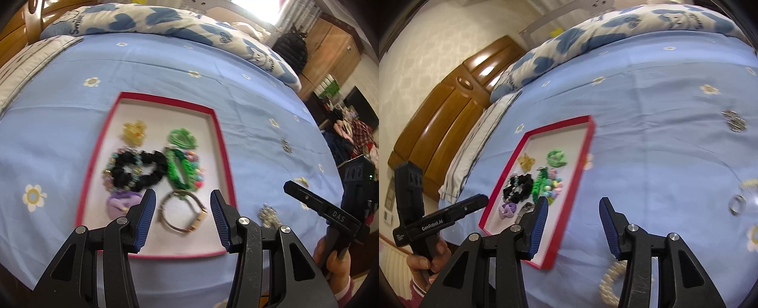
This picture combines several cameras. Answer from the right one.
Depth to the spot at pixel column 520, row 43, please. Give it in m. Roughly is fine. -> Around 1.23 m.
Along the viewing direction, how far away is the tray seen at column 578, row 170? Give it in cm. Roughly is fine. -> Approximately 23 cm.
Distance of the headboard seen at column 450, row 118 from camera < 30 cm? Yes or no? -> No
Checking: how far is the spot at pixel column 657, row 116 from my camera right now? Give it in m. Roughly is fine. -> Depth: 0.22 m.
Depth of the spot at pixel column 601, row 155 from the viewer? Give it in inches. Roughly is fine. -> The depth is 10 in.
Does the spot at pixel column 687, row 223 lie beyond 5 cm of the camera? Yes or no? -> Yes
